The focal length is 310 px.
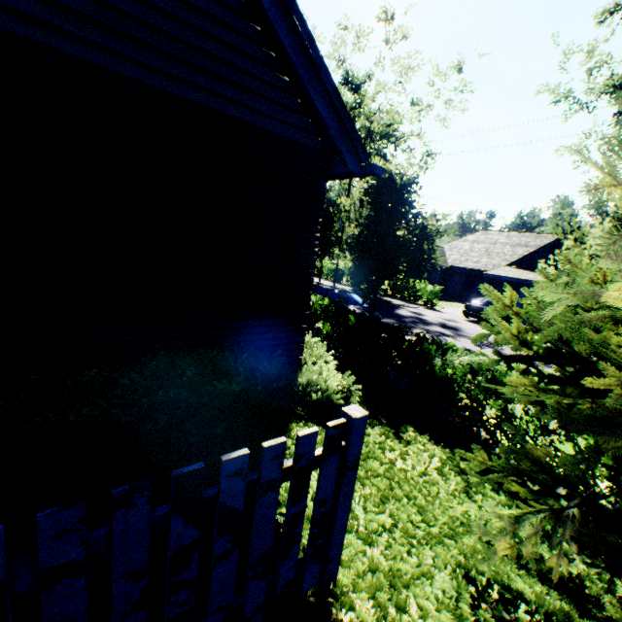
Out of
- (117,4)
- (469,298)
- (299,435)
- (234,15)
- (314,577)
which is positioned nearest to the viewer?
(299,435)

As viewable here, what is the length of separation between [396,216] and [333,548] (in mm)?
10378

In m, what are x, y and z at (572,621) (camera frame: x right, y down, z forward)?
(2.36, 2.79, 2.80)

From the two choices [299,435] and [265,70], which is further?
[265,70]

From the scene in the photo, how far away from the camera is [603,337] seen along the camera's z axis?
2193 mm

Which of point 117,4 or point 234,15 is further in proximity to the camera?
point 234,15

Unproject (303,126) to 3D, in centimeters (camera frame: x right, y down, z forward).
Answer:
(-10, -261, 441)

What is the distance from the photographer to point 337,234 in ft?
96.5

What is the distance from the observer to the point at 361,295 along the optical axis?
25.8m

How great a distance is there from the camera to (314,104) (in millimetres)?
3891

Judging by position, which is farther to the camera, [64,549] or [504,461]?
[504,461]

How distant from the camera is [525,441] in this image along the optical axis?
3.92m

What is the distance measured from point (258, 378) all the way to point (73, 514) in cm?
315

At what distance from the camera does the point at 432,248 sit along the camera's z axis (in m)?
12.2

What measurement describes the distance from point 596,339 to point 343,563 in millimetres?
2513

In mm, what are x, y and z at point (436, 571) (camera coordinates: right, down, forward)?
(1106, 2293, 2732)

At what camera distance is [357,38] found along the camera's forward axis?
78.1 feet

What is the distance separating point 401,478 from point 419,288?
22819 millimetres

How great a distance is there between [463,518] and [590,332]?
2561mm

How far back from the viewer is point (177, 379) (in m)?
3.57

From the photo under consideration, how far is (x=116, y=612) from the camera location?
125 cm

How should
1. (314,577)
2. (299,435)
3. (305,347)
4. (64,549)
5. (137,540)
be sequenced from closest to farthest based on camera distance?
(64,549) < (137,540) < (299,435) < (314,577) < (305,347)

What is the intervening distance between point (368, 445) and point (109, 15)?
229 inches
